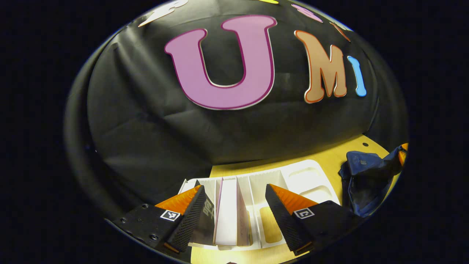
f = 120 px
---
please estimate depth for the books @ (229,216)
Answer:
0.136m
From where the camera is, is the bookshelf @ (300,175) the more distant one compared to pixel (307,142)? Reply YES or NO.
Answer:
NO
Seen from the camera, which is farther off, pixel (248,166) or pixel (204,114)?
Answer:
pixel (248,166)
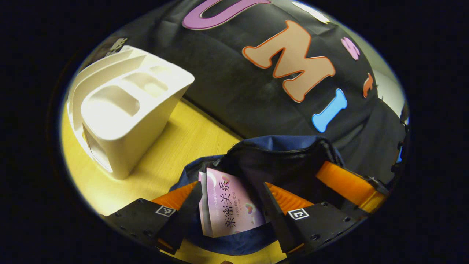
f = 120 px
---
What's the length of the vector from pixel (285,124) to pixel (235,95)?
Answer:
0.282m
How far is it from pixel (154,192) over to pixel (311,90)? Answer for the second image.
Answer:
0.640m
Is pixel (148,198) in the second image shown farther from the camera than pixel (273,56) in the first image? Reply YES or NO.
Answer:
NO
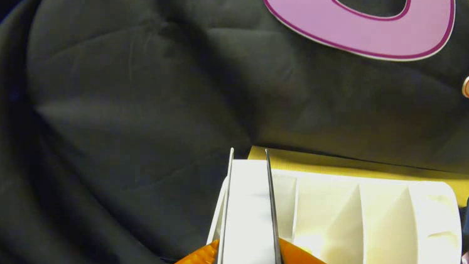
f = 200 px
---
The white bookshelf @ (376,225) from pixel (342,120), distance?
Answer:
0.234m
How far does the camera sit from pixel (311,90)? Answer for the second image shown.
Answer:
0.382m
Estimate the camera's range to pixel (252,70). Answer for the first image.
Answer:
0.237m
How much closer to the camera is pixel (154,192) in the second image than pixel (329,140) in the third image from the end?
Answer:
0.277m
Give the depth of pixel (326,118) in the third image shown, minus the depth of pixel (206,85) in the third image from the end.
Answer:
0.067m
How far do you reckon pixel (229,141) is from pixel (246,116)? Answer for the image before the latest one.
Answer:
0.146m
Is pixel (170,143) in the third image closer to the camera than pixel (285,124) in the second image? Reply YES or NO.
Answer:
YES
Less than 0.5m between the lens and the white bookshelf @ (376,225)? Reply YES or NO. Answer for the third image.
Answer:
YES
